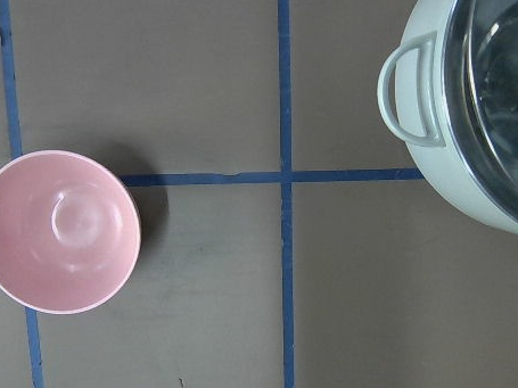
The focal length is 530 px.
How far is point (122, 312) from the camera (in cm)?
49.3
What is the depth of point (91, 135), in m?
0.469
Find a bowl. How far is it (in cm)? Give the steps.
Pixel: (58, 224)
Edge pixels: (1, 288), (114, 175)
Apparent span = √((114 − 1)² + (288 − 175)²) = 160 px
Physical span ≈ 13.4 cm
Depth = focal length × physical span ÷ apparent span = 530 × 13.4 ÷ 160 = 44.4 cm
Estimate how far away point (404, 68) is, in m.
0.379
